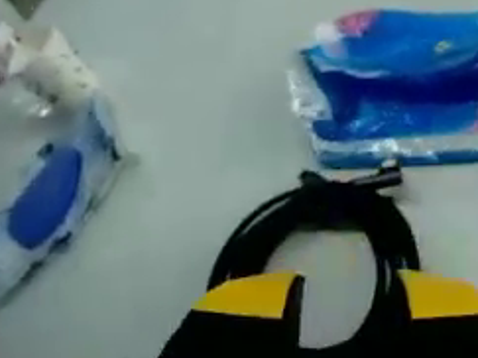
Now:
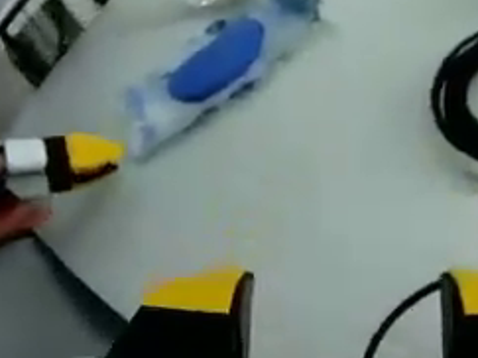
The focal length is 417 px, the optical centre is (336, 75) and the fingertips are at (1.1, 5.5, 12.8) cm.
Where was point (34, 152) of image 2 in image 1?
out of view
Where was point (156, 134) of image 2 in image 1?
out of view
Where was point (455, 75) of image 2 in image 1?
[242, 262]
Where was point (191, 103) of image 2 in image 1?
[25, 249]
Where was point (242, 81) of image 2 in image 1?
[59, 234]
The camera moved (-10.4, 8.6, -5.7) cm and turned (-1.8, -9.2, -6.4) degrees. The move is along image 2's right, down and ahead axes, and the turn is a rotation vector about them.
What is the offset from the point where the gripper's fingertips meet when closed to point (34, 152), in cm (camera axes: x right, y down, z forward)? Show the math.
Same point in image 1: out of view, so can't triangulate
Depth ≈ 24.2 cm
Right of the camera ≈ -22.0 cm
Down from the camera ≈ 5.6 cm
From the fingertips = (right, down, depth) - fingertips = (-22.0, 5.6, 24.2) - (1.1, 5.5, 12.8) = (-23.1, 0.1, 11.4) cm
Between the fingers? no
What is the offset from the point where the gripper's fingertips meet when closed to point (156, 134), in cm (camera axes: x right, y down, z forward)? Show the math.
Same point in image 1: out of view, so can't triangulate
Depth ≈ 33.8 cm
Right of the camera ≈ -15.7 cm
Down from the camera ≈ 5.1 cm
From the fingertips = (right, down, depth) - fingertips = (-15.7, 5.1, 33.8) - (1.1, 5.5, 12.8) = (-16.8, -0.4, 21.0) cm
Between the fingers? no
